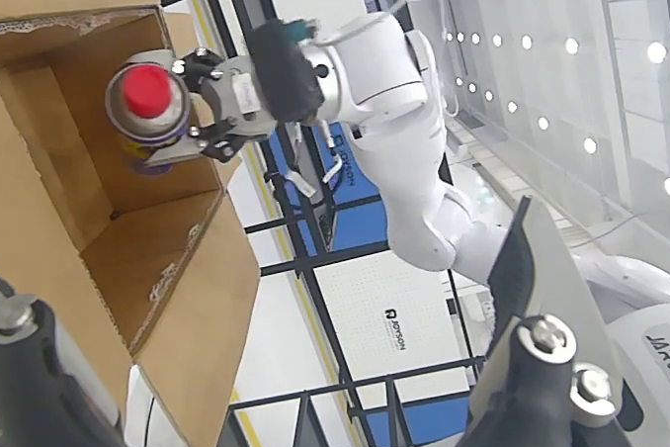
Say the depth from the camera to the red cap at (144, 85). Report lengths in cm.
35.6 cm
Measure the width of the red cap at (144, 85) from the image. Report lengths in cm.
3.7 cm
